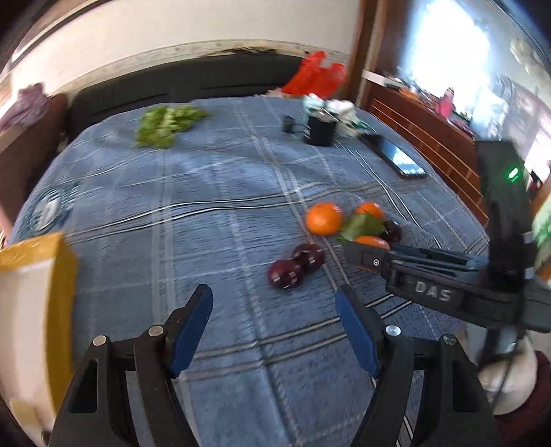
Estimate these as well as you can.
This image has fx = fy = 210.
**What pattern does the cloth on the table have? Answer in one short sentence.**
It has a plaid pattern of pale lines and patches on dark blue.

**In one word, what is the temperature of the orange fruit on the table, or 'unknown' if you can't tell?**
Unknown

**I'd like the distance from the camera to the table near (220, 193). [centimetres] Number only.**
24.7

**Please report the distance between the lens and the point at (243, 183). [centimetres] Number only.**
26.0

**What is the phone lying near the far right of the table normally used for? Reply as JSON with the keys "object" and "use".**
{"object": "phone", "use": "making calls and sending messages"}

